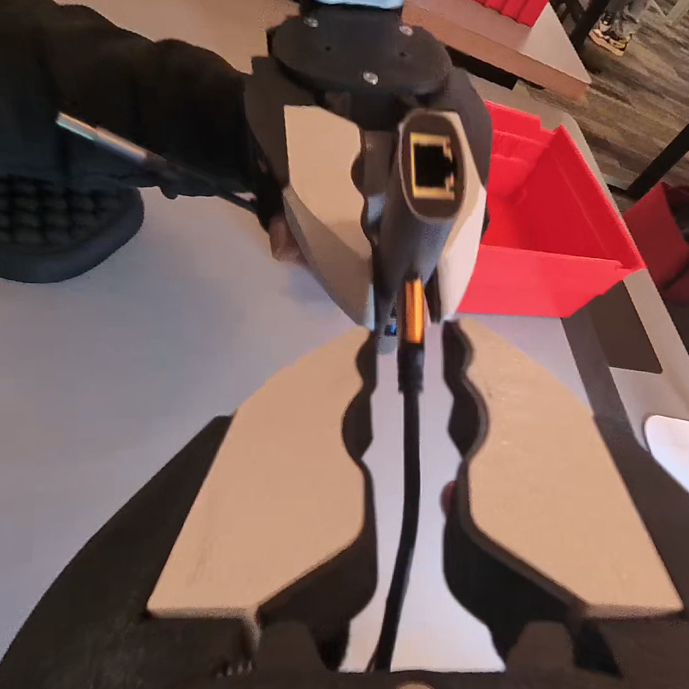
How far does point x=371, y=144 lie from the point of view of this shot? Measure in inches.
8.5 inches.
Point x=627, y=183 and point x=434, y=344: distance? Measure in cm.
260.4 centimetres.
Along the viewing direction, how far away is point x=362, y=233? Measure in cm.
16.2 centimetres.
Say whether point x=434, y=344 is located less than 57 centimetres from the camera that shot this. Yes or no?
Yes.
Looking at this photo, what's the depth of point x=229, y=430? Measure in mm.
95 millimetres.
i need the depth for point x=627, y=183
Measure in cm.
246.9 centimetres.
